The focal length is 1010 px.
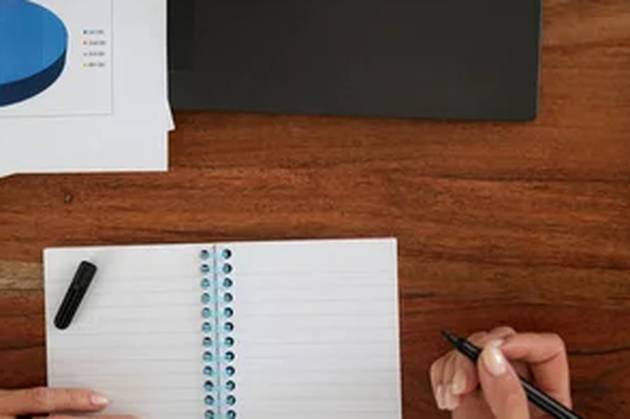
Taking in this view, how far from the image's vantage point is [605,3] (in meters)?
0.82

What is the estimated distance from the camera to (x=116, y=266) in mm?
849

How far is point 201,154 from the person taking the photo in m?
0.85

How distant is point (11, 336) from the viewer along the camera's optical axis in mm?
862

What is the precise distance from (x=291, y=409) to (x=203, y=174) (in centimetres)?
21

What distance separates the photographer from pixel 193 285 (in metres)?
0.84

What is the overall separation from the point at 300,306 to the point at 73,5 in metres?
0.31

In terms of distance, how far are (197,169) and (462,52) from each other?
0.78 feet

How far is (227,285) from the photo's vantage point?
84 cm

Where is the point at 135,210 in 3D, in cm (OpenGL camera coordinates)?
(-15, 0, -85)

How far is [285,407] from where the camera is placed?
833 millimetres

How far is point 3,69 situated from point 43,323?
22cm

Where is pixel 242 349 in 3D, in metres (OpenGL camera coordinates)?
(-0.06, -0.12, -0.84)

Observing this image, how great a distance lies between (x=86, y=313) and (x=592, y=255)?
1.38 ft

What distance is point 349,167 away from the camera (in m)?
0.83

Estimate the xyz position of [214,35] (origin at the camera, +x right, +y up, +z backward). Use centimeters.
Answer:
(-8, 14, -82)

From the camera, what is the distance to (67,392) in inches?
33.0

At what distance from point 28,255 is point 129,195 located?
0.34 ft
